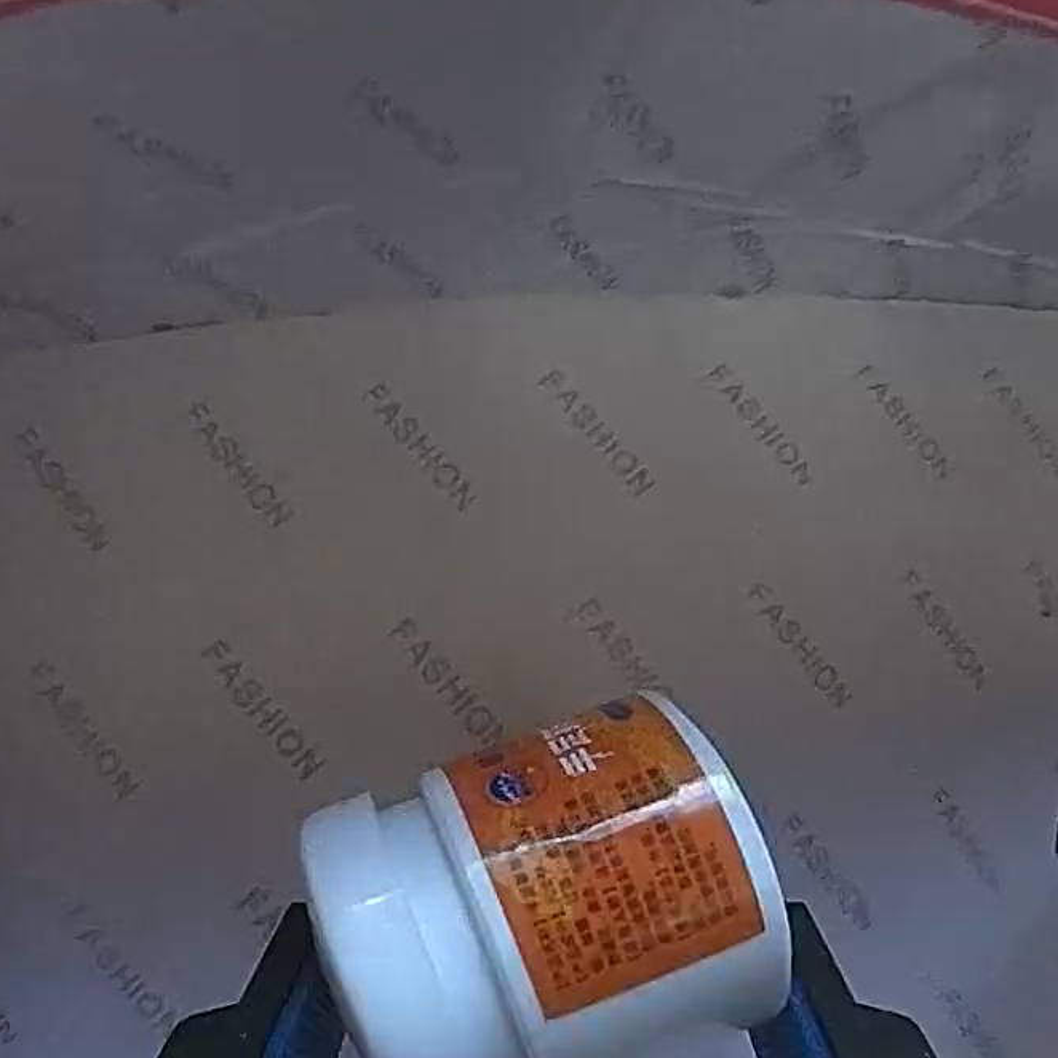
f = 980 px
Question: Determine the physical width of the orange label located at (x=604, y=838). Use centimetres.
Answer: 2.3 cm

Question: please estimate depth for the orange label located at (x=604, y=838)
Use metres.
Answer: 0.091 m

